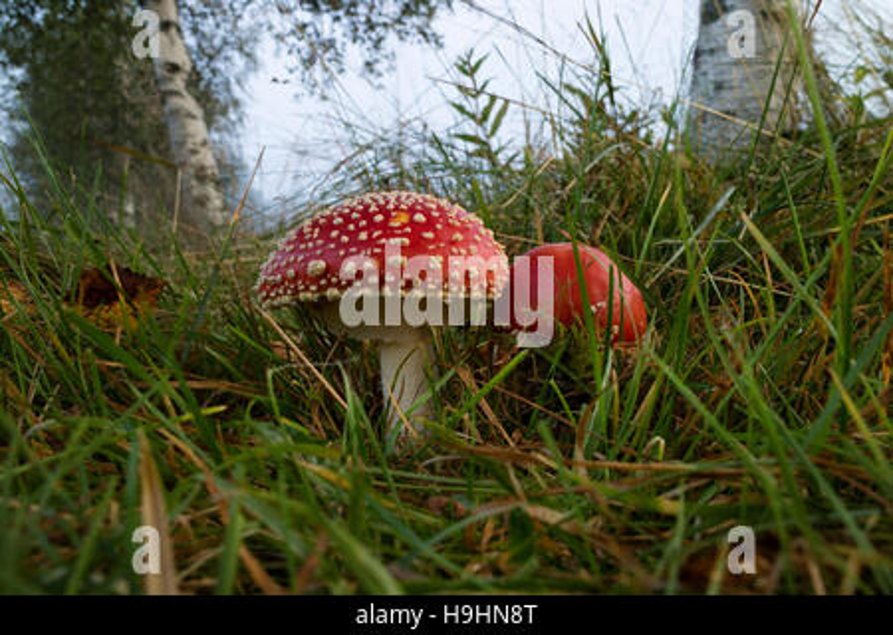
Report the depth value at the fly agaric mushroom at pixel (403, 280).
around 12.3 in

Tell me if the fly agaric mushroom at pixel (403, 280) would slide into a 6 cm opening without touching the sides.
no

